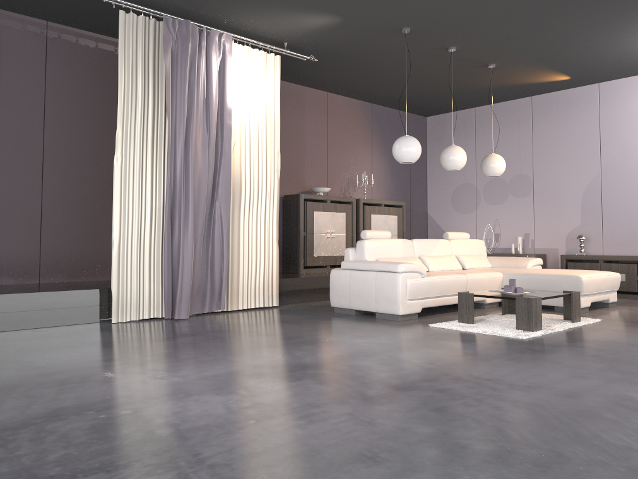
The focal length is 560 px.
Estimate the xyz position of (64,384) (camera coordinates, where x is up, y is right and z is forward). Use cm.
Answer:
(-74, -130, 290)

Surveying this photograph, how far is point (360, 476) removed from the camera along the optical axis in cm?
178

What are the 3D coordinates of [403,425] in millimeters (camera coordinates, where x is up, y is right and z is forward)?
(-737, 337, 2265)

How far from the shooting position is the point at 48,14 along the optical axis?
5.52 metres

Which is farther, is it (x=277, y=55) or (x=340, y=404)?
(x=277, y=55)

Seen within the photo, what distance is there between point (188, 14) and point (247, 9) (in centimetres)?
61

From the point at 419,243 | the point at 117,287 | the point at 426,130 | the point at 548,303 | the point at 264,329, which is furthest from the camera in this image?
the point at 426,130

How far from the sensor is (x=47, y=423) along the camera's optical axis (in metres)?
2.28

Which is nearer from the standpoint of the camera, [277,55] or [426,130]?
[277,55]

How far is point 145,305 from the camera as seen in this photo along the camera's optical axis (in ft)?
17.1

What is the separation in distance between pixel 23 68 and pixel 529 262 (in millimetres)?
6007

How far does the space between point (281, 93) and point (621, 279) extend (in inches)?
203

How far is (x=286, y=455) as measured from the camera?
1947 millimetres

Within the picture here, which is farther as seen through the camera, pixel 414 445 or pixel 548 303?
pixel 548 303

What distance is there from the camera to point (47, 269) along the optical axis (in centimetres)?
571

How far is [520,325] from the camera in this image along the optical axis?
15.0 feet

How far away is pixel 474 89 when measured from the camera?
824 cm

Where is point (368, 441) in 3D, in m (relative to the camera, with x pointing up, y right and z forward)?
(-0.74, 0.18, 2.08)

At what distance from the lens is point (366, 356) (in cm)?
361

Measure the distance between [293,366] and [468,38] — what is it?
14.8 feet

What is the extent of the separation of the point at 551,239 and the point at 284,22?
5.21 m

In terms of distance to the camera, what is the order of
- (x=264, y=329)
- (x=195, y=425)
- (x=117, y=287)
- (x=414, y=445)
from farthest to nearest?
(x=117, y=287) > (x=264, y=329) > (x=195, y=425) > (x=414, y=445)

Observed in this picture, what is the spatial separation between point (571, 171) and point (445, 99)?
2196mm
